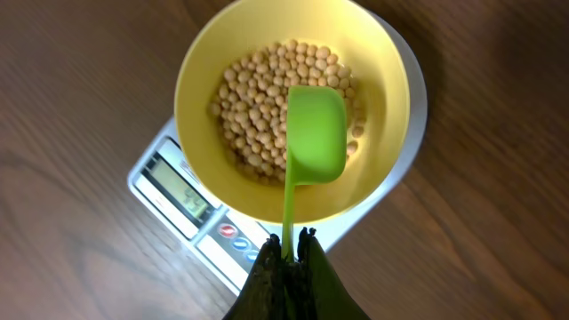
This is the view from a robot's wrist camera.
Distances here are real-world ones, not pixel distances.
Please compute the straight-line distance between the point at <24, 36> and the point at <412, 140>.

About 33.0 centimetres.

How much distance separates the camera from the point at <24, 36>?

About 25.1 centimetres.

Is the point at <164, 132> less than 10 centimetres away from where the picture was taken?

No.

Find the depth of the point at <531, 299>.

About 21.2 centimetres.

